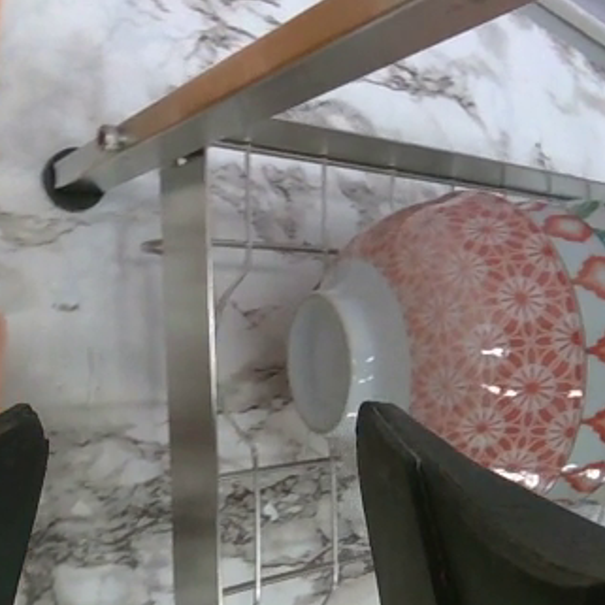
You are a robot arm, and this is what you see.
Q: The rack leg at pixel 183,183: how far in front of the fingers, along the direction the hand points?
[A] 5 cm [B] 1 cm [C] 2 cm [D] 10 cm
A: [D] 10 cm
